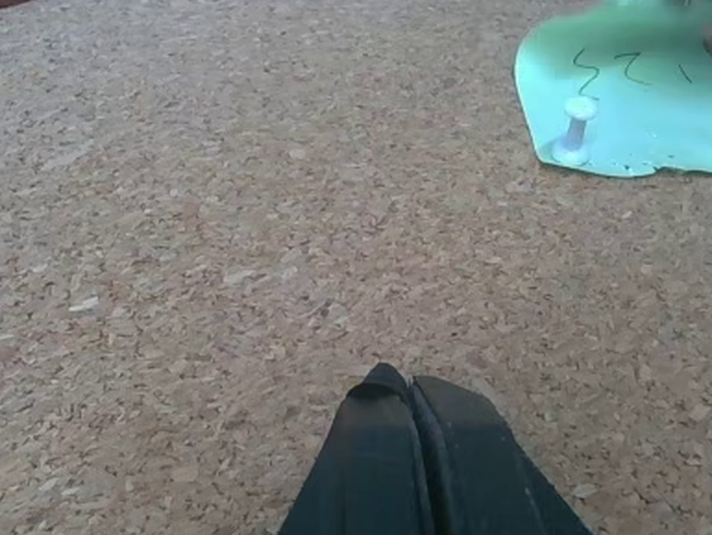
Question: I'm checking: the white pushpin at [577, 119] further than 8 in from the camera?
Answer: nope

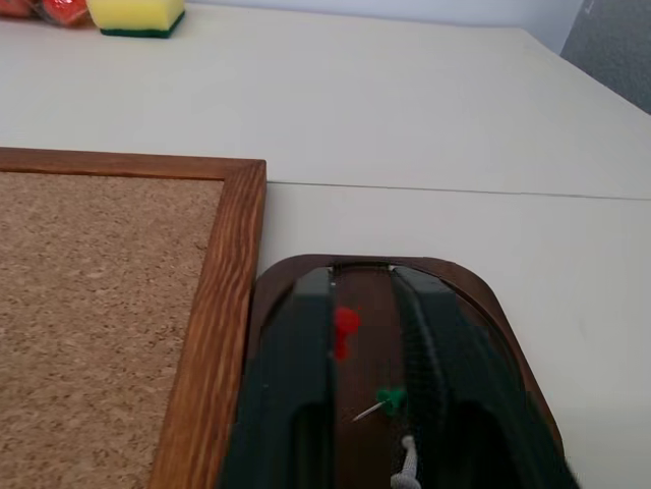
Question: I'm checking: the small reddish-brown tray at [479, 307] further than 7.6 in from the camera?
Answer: nope

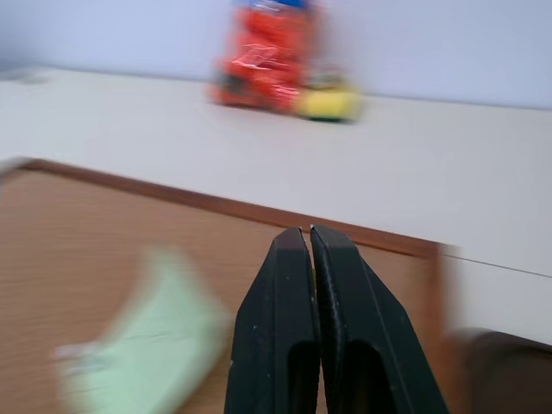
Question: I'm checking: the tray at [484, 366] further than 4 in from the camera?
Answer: yep

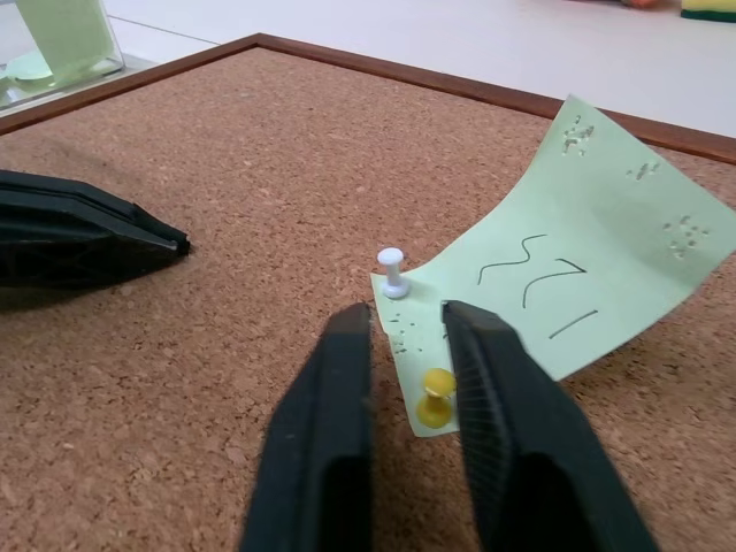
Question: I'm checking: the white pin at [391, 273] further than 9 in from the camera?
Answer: nope

